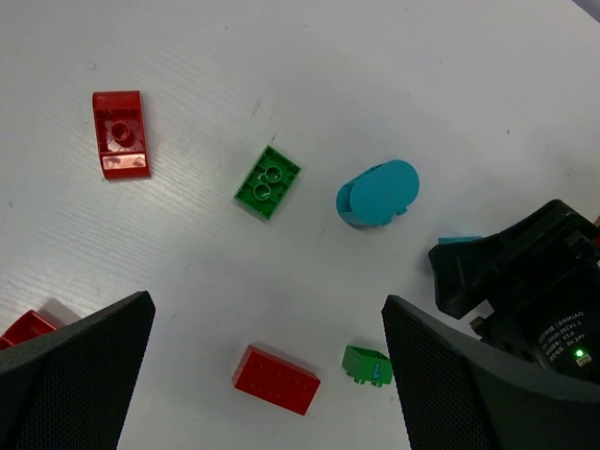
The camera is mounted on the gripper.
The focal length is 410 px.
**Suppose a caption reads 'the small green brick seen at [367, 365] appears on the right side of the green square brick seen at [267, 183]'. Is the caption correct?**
Yes

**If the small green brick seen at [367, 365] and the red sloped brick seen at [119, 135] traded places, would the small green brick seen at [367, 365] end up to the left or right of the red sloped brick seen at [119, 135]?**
Left

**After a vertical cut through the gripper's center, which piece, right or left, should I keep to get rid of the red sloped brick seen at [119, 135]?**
Right

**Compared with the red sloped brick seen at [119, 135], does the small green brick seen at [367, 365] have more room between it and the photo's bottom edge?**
No

